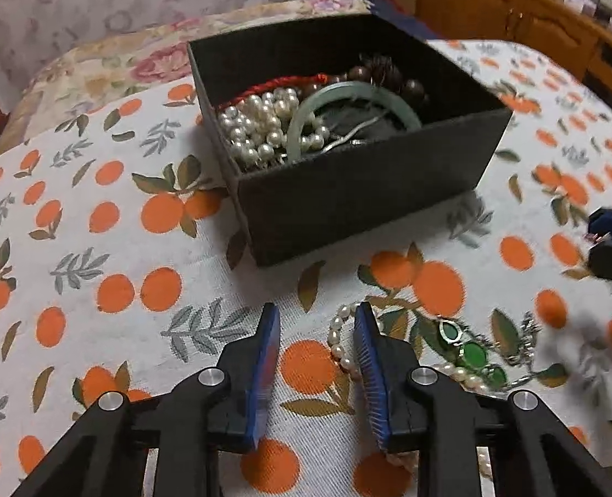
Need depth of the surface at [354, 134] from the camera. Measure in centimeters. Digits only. 17
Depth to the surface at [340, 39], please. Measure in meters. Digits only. 0.19
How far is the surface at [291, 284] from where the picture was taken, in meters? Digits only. 0.14
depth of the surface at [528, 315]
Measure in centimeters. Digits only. 13
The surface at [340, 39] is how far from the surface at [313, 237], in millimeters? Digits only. 142
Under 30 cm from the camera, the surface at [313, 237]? Yes
